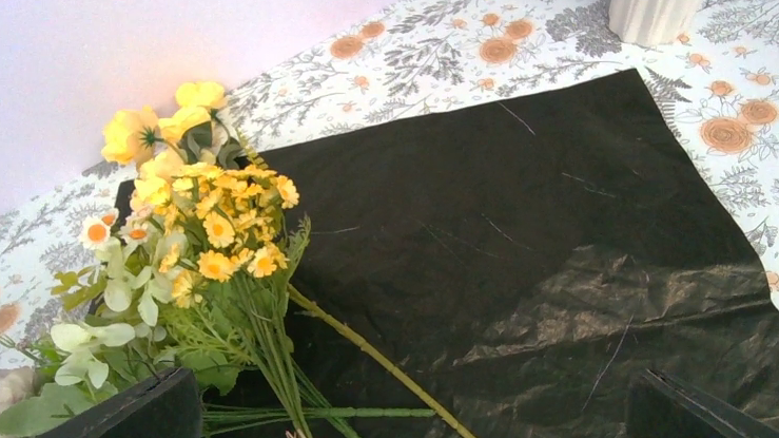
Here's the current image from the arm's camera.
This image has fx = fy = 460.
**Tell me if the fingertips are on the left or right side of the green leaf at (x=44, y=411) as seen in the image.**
Right.

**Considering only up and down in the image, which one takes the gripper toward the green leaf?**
Down.

